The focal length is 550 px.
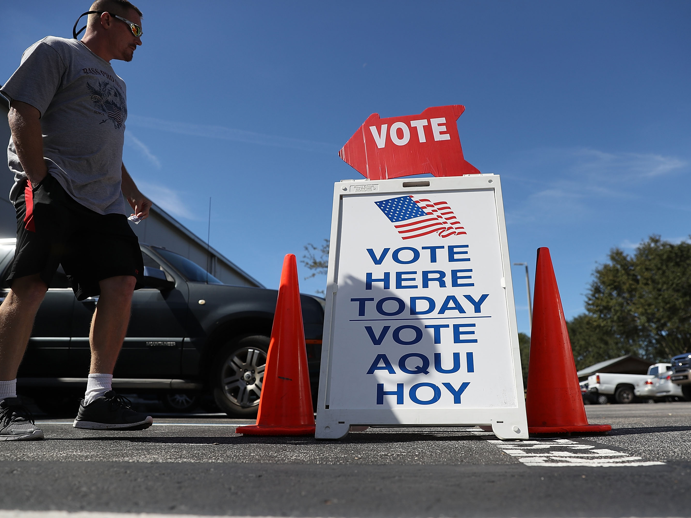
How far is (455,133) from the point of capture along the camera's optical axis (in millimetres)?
3269

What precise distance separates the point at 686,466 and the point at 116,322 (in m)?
2.53

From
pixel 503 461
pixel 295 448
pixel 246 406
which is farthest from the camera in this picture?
pixel 246 406

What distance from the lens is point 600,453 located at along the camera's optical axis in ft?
6.47

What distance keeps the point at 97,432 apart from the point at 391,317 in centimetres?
166

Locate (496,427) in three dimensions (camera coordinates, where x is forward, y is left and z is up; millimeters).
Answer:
(2540, -701, -783)

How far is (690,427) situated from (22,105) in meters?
3.91

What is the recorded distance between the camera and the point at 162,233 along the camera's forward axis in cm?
1832

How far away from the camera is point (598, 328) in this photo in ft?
111

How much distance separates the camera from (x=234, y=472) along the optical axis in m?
1.51

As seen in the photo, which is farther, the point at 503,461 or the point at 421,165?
the point at 421,165

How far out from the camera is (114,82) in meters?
3.01

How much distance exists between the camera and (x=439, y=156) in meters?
3.28

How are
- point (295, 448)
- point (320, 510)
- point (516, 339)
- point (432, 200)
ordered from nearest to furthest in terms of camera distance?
point (320, 510), point (295, 448), point (516, 339), point (432, 200)

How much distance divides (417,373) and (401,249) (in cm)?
69

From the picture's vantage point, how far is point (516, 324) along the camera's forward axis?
2.70m

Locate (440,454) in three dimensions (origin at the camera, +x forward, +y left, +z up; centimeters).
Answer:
(196, -34, -70)

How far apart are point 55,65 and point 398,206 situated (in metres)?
1.89

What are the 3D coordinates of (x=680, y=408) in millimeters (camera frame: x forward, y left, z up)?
(8659, -5307, -2364)

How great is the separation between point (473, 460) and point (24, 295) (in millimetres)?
2131

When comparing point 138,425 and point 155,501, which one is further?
point 138,425

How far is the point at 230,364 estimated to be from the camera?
16.7 feet
